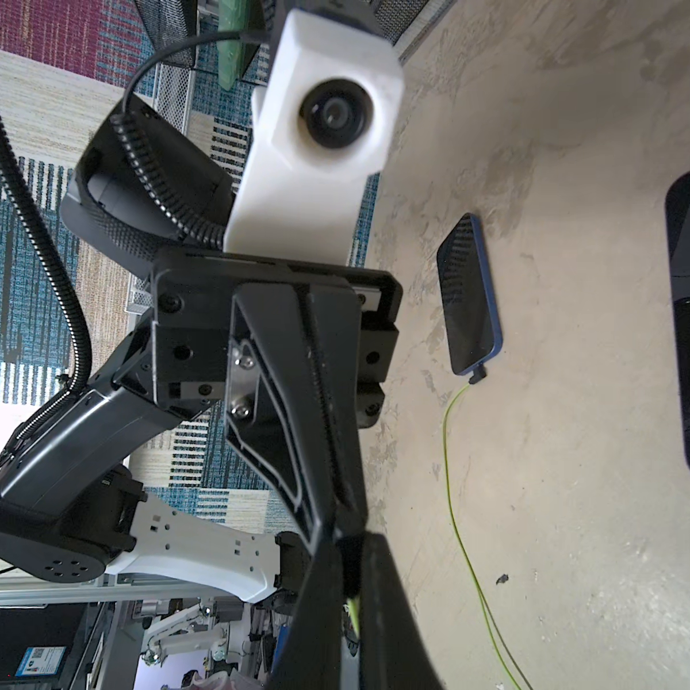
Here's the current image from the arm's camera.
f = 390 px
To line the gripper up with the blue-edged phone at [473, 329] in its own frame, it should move 0.117 metres right and 0.070 metres down.
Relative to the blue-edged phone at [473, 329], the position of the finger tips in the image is lower.
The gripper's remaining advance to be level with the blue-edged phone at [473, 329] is 0.282 metres.
